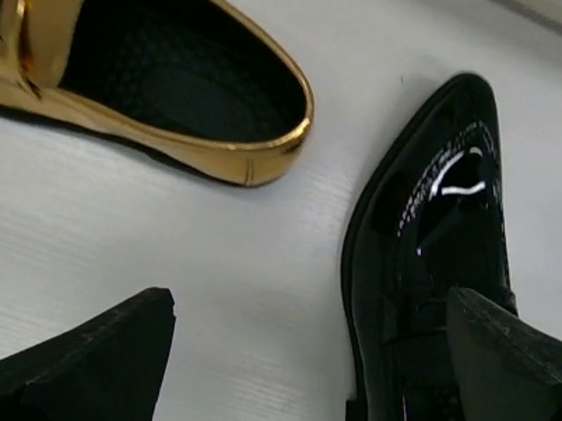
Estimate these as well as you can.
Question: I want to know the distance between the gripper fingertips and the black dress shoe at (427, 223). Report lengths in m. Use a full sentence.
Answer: The distance from the fingertips to the black dress shoe at (427, 223) is 0.192 meters.

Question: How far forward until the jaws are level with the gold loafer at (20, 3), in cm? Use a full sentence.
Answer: The gold loafer at (20, 3) lies ahead of the gripper tips, along the gripper axis, by 14.3 centimeters.

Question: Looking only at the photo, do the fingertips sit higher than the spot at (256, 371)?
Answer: Yes.

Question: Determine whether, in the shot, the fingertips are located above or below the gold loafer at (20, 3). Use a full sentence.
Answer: The fingertips appear below the gold loafer at (20, 3) in the shot.

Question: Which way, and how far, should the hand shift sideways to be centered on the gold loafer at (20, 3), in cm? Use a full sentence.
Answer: The lateral move that lines the hand up with the gold loafer at (20, 3) is 12.6 centimeters left.

